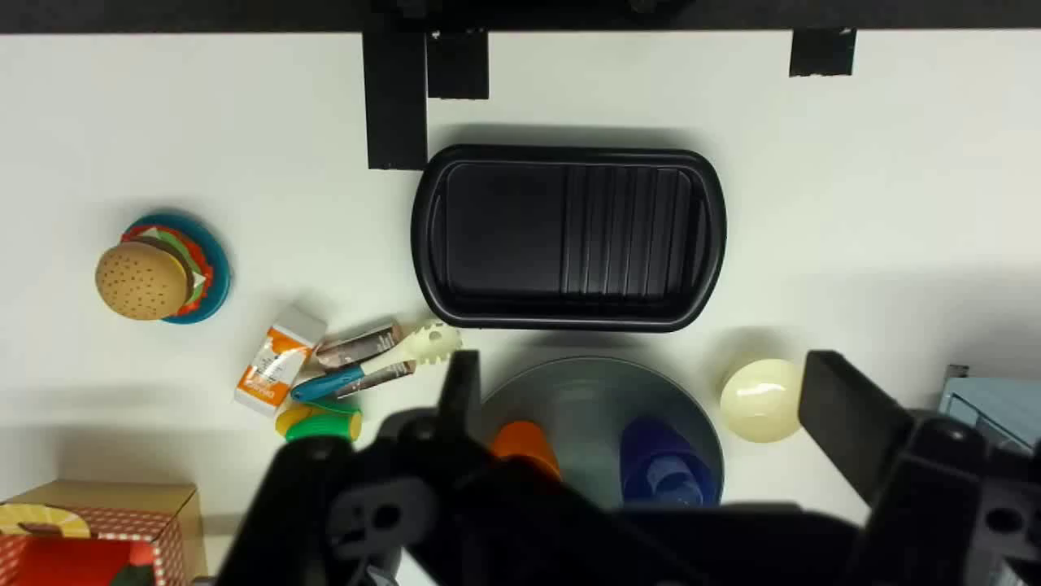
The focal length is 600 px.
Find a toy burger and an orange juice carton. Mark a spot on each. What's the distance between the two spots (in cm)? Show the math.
Toy burger: at (164, 271), depth: about 46.5 cm
Orange juice carton: at (294, 334), depth: about 49.6 cm
Difference in the image plane: about 10.3 cm
Depth difference = 49.6 - 46.5 = 3.1 cm
Total distance = sqrt(difference in the image plane^2 + depth difference^2) = sqrt(10.3^2 + 3.1^2) = 10.8 cm
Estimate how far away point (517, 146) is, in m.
0.486
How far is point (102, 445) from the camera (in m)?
0.581
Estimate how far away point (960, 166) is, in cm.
49.8
